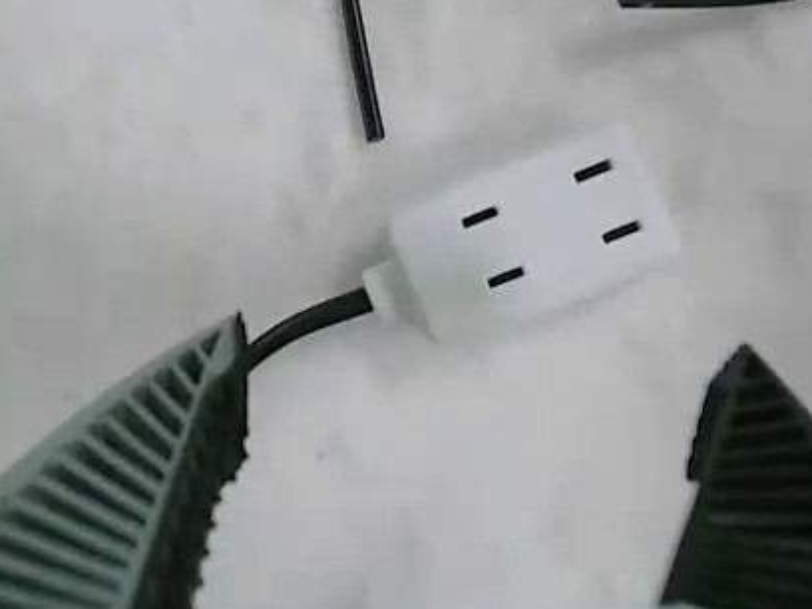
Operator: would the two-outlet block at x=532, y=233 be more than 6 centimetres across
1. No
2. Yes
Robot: 1
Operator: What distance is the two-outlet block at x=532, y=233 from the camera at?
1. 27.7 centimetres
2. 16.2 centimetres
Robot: 2
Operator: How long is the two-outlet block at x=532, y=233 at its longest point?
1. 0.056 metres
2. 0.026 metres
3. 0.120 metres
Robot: 1
